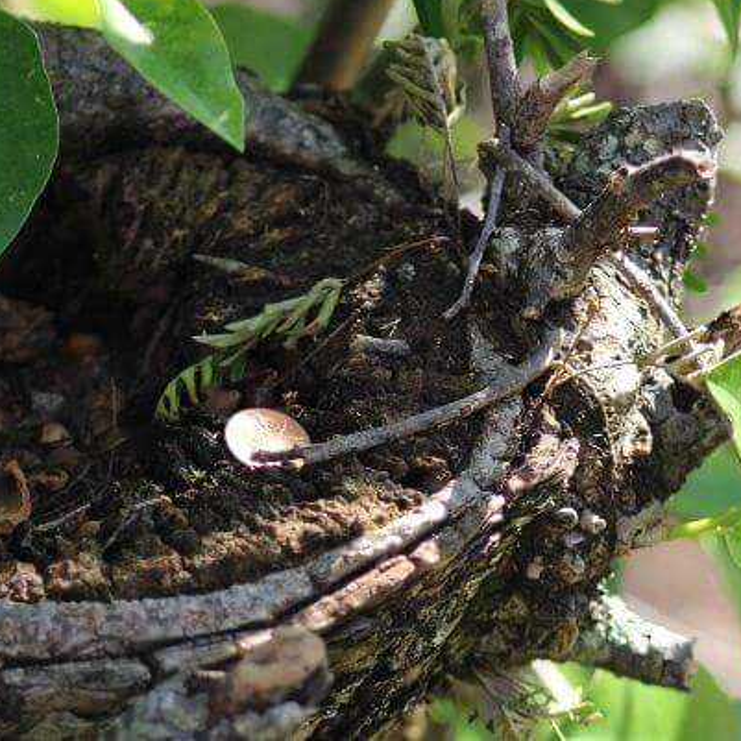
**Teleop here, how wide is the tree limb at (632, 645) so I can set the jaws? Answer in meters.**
0.017m

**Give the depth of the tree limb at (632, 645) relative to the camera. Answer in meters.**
0.630m

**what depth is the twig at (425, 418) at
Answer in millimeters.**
565mm

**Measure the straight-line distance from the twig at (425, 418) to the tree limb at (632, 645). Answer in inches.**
4.5in

